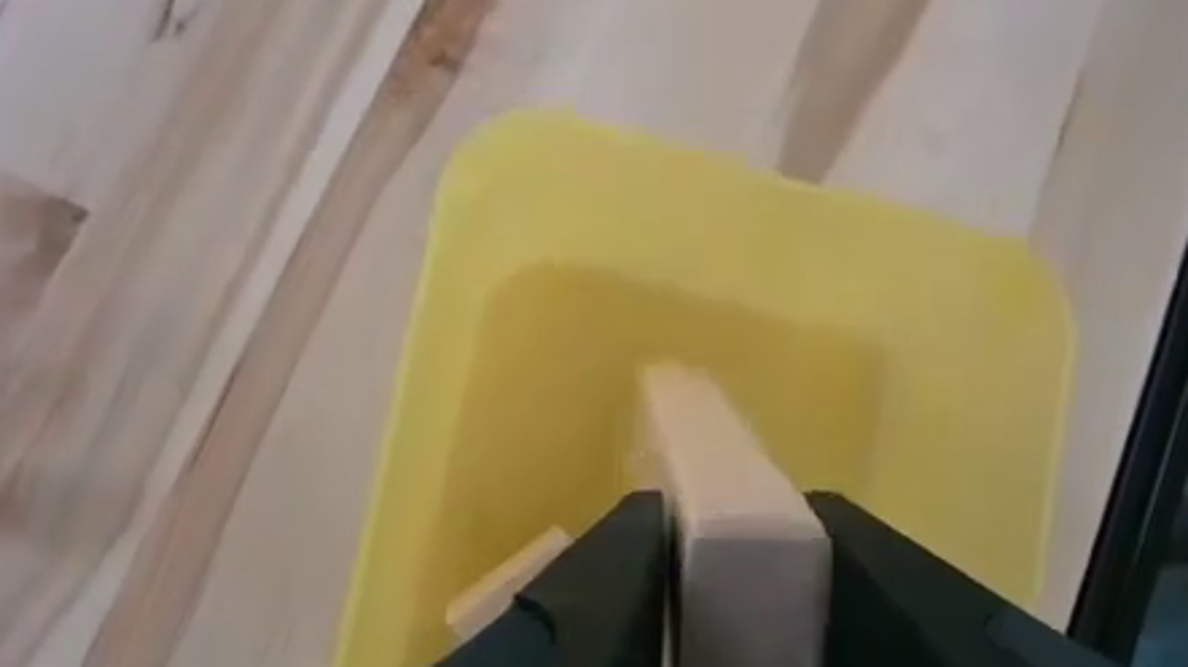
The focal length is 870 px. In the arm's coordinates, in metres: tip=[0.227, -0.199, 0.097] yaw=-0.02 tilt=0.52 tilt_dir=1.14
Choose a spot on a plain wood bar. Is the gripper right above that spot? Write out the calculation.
Plain wood bar: at (716, 469)
Where the gripper would land: (611, 515)
Error right in the picture: about -0.005 m (measured in the arm's xy plane; from this camera angle, the point appears right of the landing spot)
Error up in the picture: about 0.008 m
Picture right, in the arm's axes = (cos(yaw), sin(yaw)) = (cos(-0.02), sin(-0.02)) = (1.000, -0.020)
Picture up, in the arm's axes = (-sin(yaw), cos(yaw)) = (0.020, 1.000)
Move = error right * picture right + error up * picture up = -0.005 * (1.000, -0.020) + 0.008 * (0.020, 1.000) = (-0.005, 0.008) m
Target = tip + move = (0.227, -0.199) + (-0.005, 0.008) = (0.222, -0.191) m
Length of the move = sqrt((-0.005)^2 + 0.008^2) = 0.009 m
Lined up (within 0.02 m)? 0.009 < 0.02, so yes
